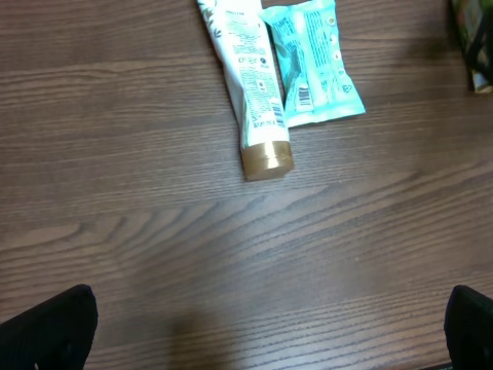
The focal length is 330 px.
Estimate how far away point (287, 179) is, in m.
0.35
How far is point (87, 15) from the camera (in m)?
0.35
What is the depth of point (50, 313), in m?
0.08
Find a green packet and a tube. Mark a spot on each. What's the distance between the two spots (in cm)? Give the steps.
Green packet: pixel (324, 99), depth ≈ 34.1 cm
Tube: pixel (230, 15), depth ≈ 33.3 cm
Offset in the image plane ≈ 12.5 cm
Depth offset = 34.1 - 33.3 = 0.8 cm
Total distance = √(offset in the image plane² + depth offset²) = √(12.5² + 0.8²) = 12.5 cm
